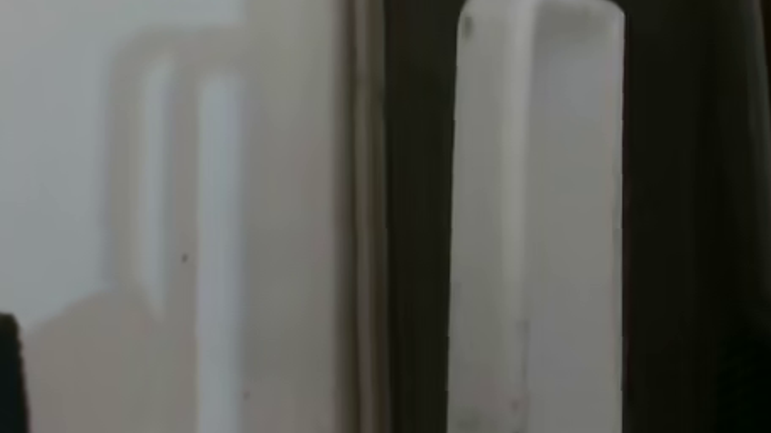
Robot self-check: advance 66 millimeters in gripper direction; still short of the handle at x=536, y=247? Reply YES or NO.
NO

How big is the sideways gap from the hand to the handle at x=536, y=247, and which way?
2.7 centimeters right

